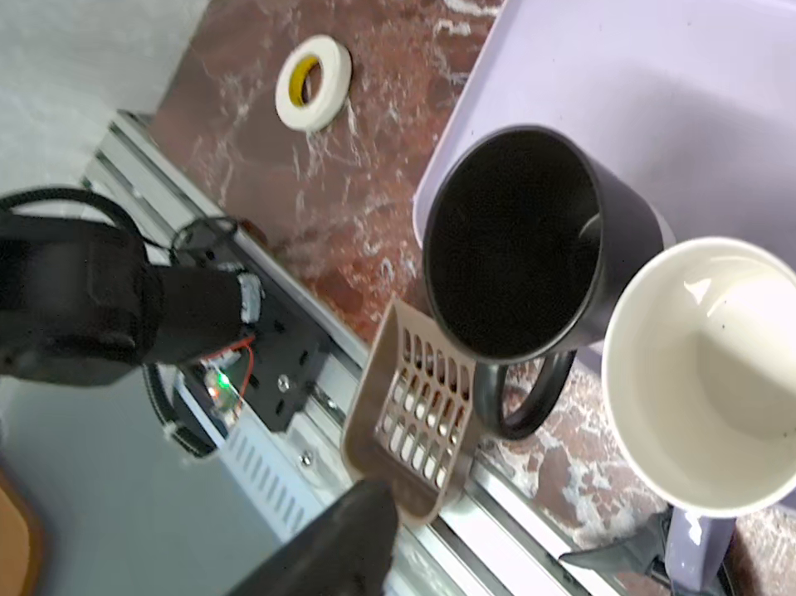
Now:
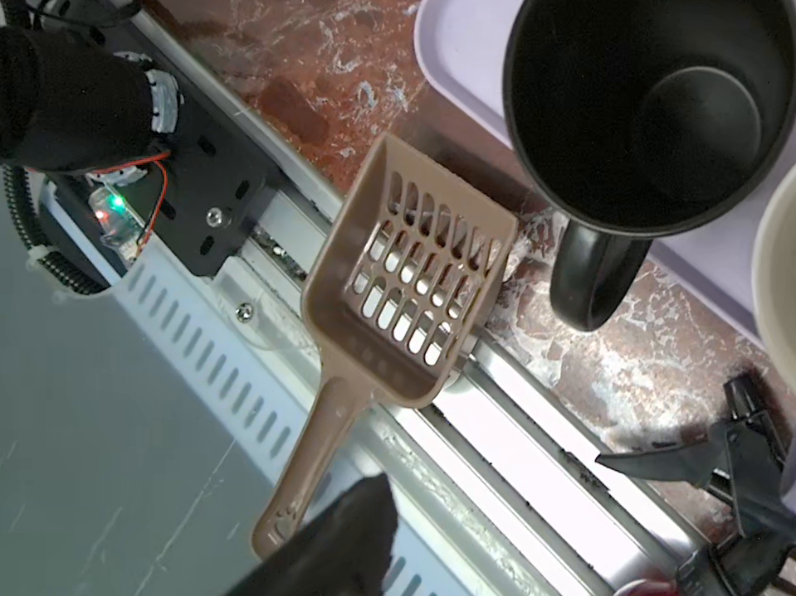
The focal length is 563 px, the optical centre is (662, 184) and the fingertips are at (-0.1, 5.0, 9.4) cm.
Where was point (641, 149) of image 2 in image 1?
[577, 284]
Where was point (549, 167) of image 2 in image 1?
[463, 318]
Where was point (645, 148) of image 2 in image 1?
[581, 282]
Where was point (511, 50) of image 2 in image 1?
[428, 236]
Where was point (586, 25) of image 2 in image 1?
[490, 208]
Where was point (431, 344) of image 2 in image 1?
[440, 468]
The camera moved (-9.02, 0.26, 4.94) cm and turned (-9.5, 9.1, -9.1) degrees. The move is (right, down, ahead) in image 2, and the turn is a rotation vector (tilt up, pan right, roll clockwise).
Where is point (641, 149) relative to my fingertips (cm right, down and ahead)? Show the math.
In image 1: (577, 284)
Lens distortion: small
With the camera's turn undone = (577, 284) rotated by (9.5, -9.1, 9.1) degrees = (477, 170)
Disparity in x = 477 - 641 = -164 px
Pixels from centre = 477 - 662 = -185 px
Depth = (focal length · move right - pixels from centre · move ahead) / disparity = (563 · (-9.02) - (-185) · 4.94) / (-164) = (-5078.26 - (-913.9)) / (-164) = -4164.36 / (-164) = 25.4 cm
Right of the camera = (x - centre x) · depth / focal length = (641 - 662) · 25.4 / 563 = -0.9 cm
Down from the camera = (y - centre y) · depth / focal length = (149 - 184) · 25.4 / 563 = -1.6 cm
Offset = (right, down, depth) - fingertips = (-0.9, -1.6, 25.4) - (-0.1, 5.0, 9.4) = (-0.8, -6.6, 16.0) cm
Would the fingertips close on that exact spot? no
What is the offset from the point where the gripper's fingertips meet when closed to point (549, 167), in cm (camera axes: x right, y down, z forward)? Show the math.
In image 1: (463, 318)
Lens distortion: small
With the camera's turn undone = (463, 318) rotated by (9.5, -9.1, 9.1) degrees = (349, 187)
Disparity in x = 349 - 549 = -200 px
Pixels from centre = 349 - 662 = -313 px
Depth = (focal length · move right - pixels from centre · move ahead) / disparity = (563 · (-9.02) - (-313) · 4.94) / (-200) = (-5078.26 - (-1546.22)) / (-200) = -3532.04 / (-200) = 17.7 cm
Right of the camera = (x - centre x) · depth / focal length = (549 - 662) · 17.7 / 563 = -3.6 cm
Down from the camera = (y - centre y) · depth / focal length = (167 - 184) · 17.7 / 563 = -0.5 cm
Offset = (right, down, depth) - fingertips = (-3.6, -0.5, 17.7) - (-0.1, 5.0, 9.4) = (-3.5, -5.5, 8.3) cm
Would the fingertips close on that exact spot? no
